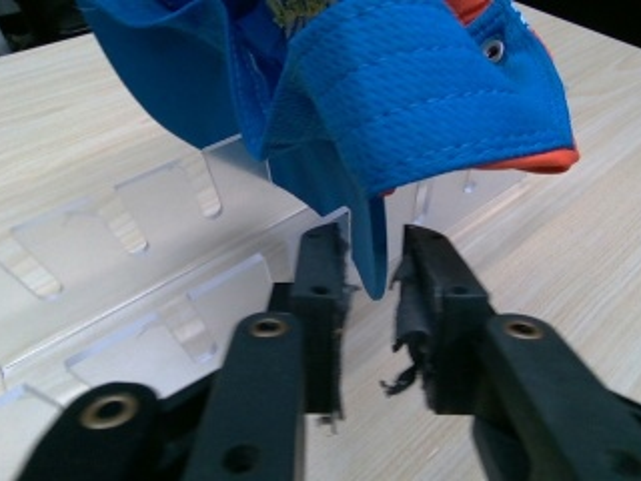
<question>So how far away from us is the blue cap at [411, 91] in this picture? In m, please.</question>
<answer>about 0.088 metres</answer>
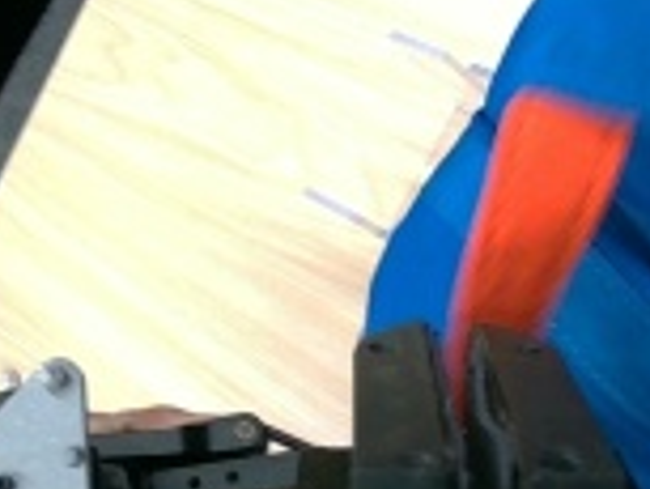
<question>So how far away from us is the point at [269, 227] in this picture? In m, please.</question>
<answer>about 0.433 metres</answer>
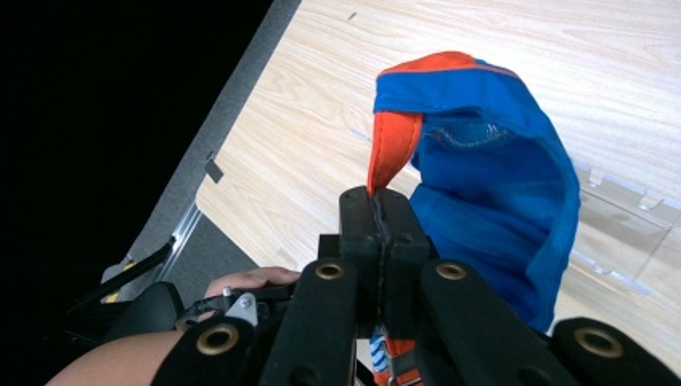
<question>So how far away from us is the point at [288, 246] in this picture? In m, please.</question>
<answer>about 0.475 metres</answer>
